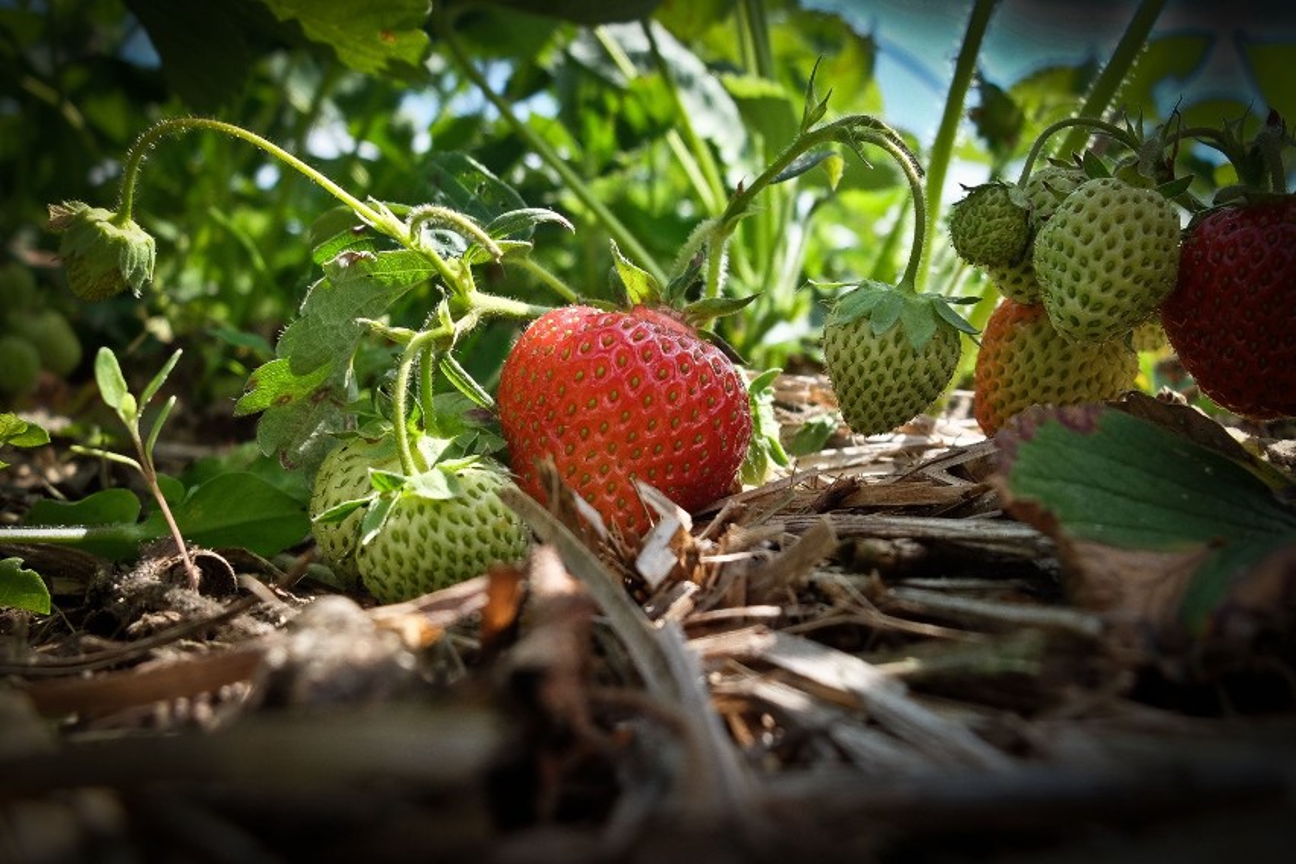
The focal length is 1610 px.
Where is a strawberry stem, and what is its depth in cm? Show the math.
Location: (292, 163)
Edges: (137, 139), (475, 236)
Apparent span = √((475 − 137)² + (236 − 139)²) = 352 px
True span ≈ 5.1 cm
Distance = focal length × true span ÷ apparent span = 1610 × 5.1 ÷ 352 = 23.3 cm
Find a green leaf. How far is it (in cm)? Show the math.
Location: (238, 516)
Edges: (149, 514), (309, 520)
Apparent span = √((309 − 149)² + (520 − 514)²) = 160 px
True span ≈ 2.4 cm
Distance = focal length × true span ÷ apparent span = 1610 × 2.4 ÷ 160 = 24.1 cm
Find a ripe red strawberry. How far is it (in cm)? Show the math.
Location: (624, 409)
Edges: (502, 373), (746, 446)
Apparent span = √((746 − 502)² + (446 − 373)²) = 255 px
True span ≈ 3.7 cm
Distance = focal length × true span ÷ apparent span = 1610 × 3.7 ÷ 255 = 23.4 cm
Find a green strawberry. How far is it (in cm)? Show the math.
Location: (440, 533)
Edges: (361, 575), (511, 482)
Apparent span = √((511 − 361)² + (575 − 482)²) = 176 px
True span ≈ 2.4 cm
Distance = focal length × true span ÷ apparent span = 1610 × 2.4 ÷ 176 = 22.0 cm
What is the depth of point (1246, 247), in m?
0.224
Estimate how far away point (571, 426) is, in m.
0.231
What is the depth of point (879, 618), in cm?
18.7
